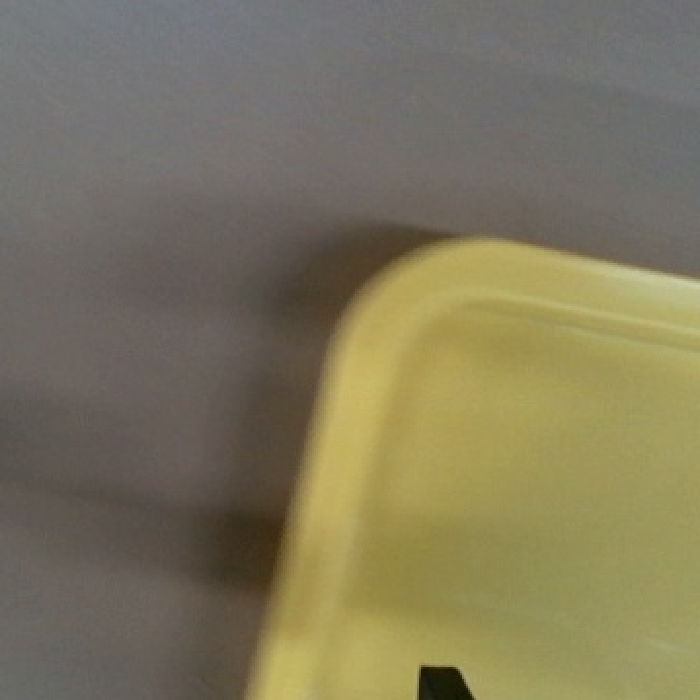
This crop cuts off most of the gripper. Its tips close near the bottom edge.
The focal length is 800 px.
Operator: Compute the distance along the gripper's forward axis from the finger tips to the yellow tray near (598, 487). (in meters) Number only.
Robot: 0.089
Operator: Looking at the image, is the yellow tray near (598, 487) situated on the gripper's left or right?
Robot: right
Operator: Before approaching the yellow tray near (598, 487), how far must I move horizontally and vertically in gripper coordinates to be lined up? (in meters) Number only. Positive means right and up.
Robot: [0.124, 0.021]
